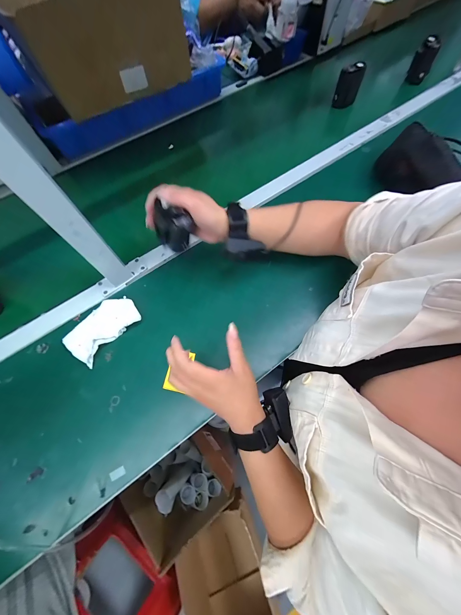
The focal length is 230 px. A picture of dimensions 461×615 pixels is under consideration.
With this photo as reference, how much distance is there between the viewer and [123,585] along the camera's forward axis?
33.44 inches

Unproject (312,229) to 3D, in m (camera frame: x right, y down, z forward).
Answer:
(0.148, -0.141, 0.406)

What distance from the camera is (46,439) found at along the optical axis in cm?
34.6

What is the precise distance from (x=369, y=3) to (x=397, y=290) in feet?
3.863

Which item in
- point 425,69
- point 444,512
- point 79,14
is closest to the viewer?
point 444,512

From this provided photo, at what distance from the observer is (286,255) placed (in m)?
0.430

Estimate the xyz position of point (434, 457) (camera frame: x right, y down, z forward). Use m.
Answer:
(0.136, 0.100, 0.150)

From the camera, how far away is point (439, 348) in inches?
6.88

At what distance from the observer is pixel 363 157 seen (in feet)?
1.884

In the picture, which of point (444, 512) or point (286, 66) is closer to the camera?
point (444, 512)

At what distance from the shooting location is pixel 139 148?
0.658m

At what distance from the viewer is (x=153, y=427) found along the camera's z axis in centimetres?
33.8

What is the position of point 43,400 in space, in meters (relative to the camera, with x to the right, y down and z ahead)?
(-0.305, 0.152, 0.369)

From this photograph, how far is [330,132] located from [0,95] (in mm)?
884

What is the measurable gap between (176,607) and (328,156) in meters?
1.350

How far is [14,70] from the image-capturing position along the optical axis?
1.654ft

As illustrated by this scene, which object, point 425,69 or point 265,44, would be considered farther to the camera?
point 265,44

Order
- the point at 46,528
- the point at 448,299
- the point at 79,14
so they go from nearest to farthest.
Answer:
the point at 448,299 < the point at 46,528 < the point at 79,14

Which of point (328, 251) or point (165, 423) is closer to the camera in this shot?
point (165, 423)

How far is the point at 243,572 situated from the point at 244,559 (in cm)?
3.3

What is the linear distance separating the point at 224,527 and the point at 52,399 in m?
0.878

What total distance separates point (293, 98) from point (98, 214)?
78.8 centimetres

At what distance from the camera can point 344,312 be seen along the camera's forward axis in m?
0.257
